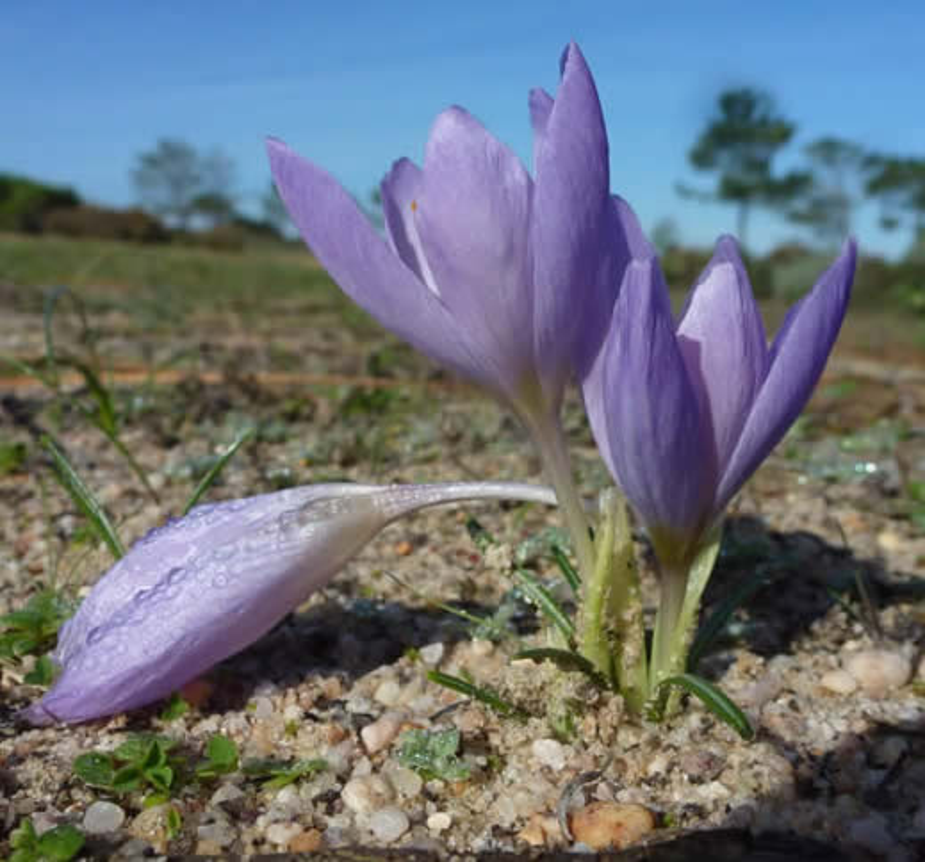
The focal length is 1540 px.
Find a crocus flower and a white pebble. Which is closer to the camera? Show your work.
Crocus flower: pixel (489, 255), depth ≈ 15.2 cm
White pebble: pixel (879, 670), depth ≈ 18.5 cm
Compare the depths: 15.2 < 18.5
Closer to the camera: crocus flower
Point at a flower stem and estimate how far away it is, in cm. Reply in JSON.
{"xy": [565, 490], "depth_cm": 16.7}
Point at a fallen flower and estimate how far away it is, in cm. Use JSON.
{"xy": [220, 585], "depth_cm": 16.4}
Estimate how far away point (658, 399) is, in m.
0.146
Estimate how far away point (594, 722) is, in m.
0.168
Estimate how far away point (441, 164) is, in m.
0.151
